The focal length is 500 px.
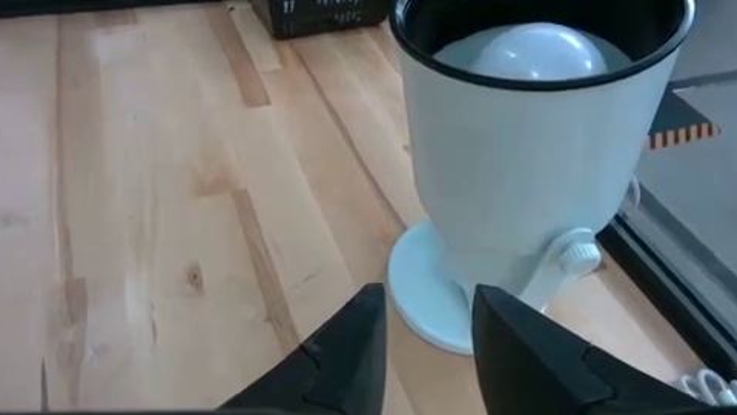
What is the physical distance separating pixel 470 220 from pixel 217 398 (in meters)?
0.162

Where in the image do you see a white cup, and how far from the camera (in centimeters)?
[533, 151], 17.2 centimeters

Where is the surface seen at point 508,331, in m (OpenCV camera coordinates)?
(0.024, 0.021, 0.082)

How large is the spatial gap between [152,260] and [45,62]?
261 millimetres

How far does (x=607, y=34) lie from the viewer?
0.220m

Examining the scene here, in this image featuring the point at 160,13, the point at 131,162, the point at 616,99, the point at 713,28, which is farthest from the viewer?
the point at 713,28

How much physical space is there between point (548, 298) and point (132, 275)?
0.244m

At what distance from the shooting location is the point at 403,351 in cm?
28.9

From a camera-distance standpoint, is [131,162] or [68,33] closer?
[131,162]

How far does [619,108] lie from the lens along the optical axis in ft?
0.527

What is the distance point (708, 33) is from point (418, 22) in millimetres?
3113

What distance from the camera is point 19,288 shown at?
299 mm

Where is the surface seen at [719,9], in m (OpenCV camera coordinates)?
(2.031, -1.142, 2.808)

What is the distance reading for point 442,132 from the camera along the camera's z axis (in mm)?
187

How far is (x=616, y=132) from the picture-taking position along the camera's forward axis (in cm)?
16.9

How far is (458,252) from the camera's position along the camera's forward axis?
24.8cm

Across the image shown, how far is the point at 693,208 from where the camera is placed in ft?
5.496

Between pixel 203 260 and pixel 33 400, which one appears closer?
pixel 33 400
